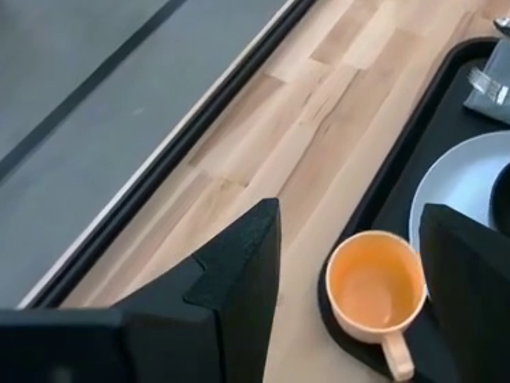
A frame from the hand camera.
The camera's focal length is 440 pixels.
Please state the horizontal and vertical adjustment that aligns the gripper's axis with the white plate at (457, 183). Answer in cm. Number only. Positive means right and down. [15.8, 16.6]
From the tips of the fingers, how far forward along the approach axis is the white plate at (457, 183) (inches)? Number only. 14.5
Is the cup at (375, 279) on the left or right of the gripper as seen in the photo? right
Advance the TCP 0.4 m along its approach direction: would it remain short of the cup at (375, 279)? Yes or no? No.
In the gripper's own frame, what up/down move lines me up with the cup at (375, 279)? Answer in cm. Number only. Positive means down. 22.8
